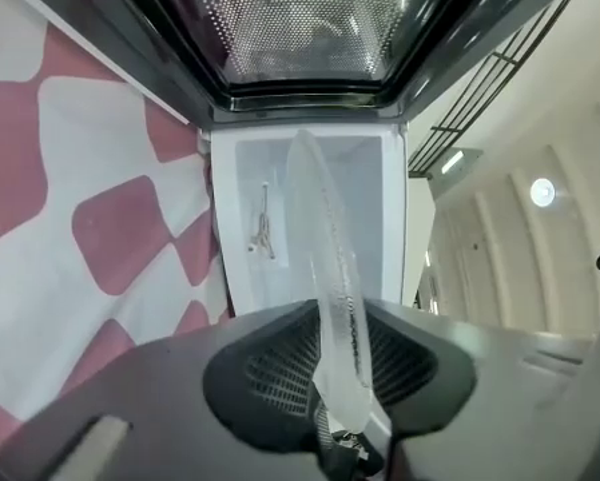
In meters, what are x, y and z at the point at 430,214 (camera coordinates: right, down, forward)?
(2.707, -0.481, 3.611)

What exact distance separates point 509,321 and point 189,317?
5.358 m

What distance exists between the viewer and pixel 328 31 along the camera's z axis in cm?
9.1

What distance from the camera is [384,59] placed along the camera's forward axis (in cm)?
10.7

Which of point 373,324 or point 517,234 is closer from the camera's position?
point 373,324

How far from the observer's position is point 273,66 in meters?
0.132

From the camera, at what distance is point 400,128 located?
0.197 meters

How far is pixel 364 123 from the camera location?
7.94 inches

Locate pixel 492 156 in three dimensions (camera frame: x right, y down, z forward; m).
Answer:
(3.877, -1.597, 2.718)

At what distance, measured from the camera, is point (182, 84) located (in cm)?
12.8

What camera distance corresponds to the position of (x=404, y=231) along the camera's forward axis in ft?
0.781

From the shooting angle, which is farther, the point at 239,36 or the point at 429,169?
the point at 429,169

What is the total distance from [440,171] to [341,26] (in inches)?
187.87

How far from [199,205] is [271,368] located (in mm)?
219

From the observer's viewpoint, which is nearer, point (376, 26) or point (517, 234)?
point (376, 26)

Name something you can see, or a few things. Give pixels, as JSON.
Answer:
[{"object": "plate", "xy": [330, 295]}]

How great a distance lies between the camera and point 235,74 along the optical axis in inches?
5.52

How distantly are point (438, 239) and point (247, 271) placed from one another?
539.6cm
